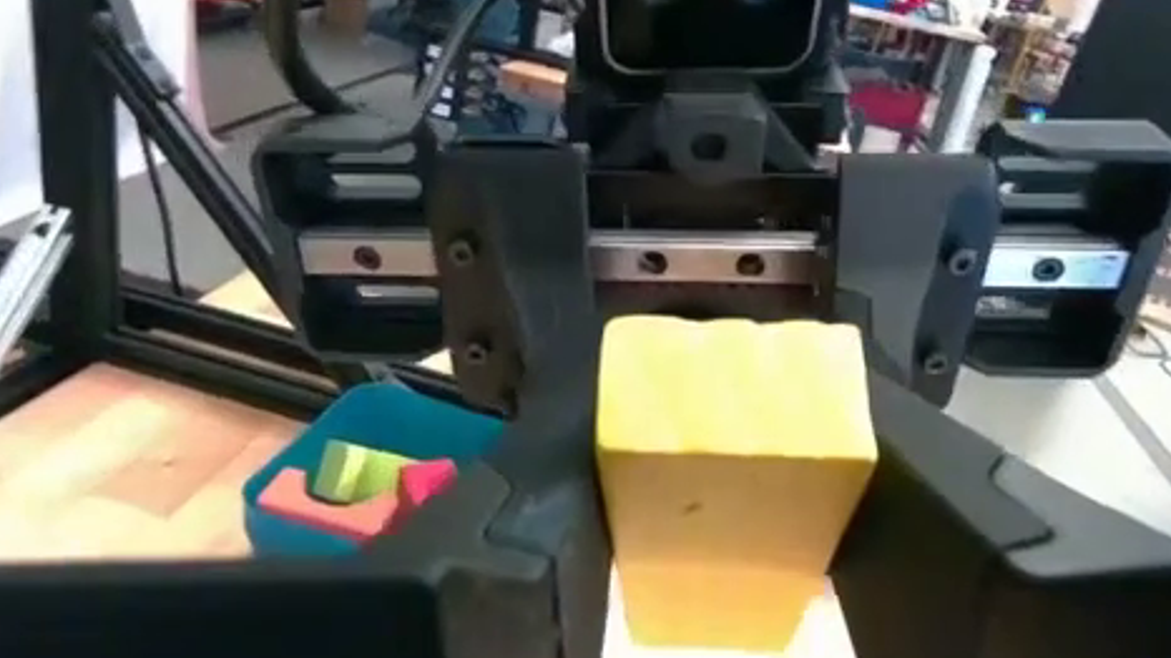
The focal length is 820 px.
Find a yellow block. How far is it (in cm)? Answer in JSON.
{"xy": [732, 405], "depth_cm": 7.6}
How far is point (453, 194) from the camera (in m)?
0.149
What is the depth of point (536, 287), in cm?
14.7
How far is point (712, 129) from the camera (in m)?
0.158
